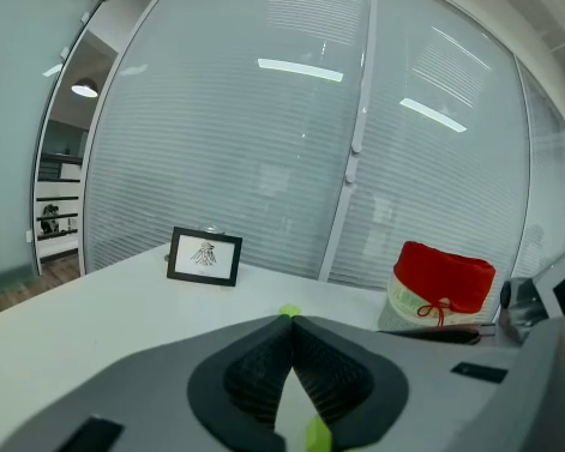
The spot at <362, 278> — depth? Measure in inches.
22.1

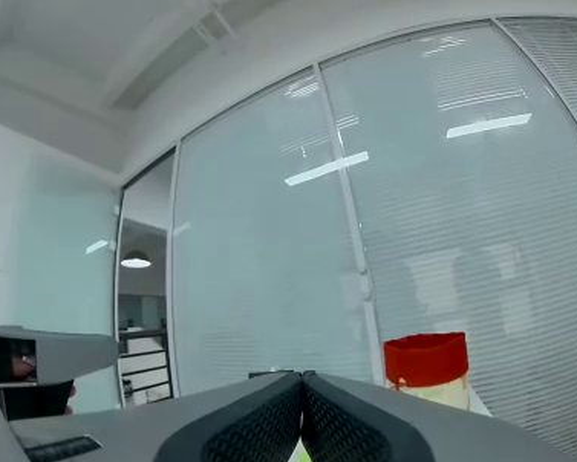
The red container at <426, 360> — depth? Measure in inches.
13.0

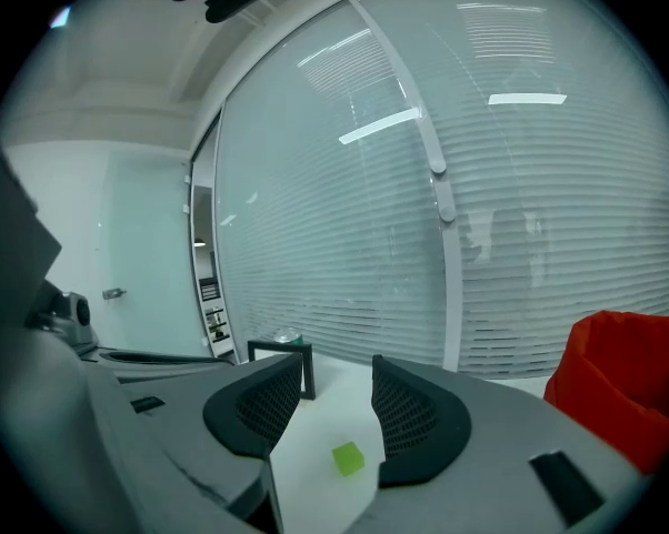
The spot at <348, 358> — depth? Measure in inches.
17.1

